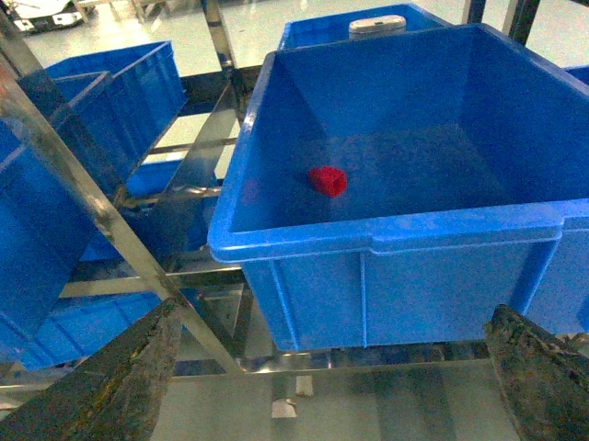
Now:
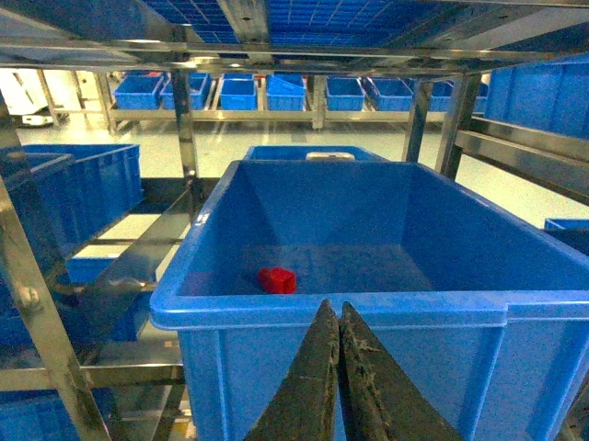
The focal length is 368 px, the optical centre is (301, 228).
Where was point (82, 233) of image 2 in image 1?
[139, 147]
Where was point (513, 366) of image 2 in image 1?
[566, 270]
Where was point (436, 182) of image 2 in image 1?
[503, 50]
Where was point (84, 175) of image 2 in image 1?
[125, 88]
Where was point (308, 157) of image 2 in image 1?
[352, 29]
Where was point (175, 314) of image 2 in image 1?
[231, 251]
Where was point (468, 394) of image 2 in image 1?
[517, 295]
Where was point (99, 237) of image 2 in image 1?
[156, 146]
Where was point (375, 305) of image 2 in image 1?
[421, 228]
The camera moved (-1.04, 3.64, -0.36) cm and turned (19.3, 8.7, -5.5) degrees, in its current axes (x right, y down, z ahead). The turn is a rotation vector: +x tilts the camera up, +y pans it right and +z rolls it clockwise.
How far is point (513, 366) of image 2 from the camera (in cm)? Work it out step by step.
Match in image 1: (566, 270)
Lens distortion: small
With the camera's turn undone = (566, 270) rotated by (-19.3, -8.7, 5.5) degrees = (501, 419)
Parallax in y = 419 − 366 = 53 px
Pixels from centre = 419 − 228 = 191 px
Depth = (focal length × move down − pixels from centre × move ahead) / parallax = (368 × 3.64 − 191 × (-0.36)) / 53 = (1339.52 − (-68.76)) / 53 = 1408.28 / 53 = 26.6 cm
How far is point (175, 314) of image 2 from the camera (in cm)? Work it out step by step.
Match in image 1: (231, 251)
Lens distortion: small
With the camera's turn undone = (231, 251) rotated by (-19.3, -8.7, 5.5) degrees = (153, 376)
Parallax in y = 376 − 314 = 62 px
Pixels from centre = 376 − 228 = 148 px
Depth = (focal length × move down − pixels from centre × move ahead) / parallax = (368 × 3.64 − 148 × (-0.36)) / 62 = (1339.52 − (-53.28)) / 62 = 1392.8 / 62 = 22.5 cm
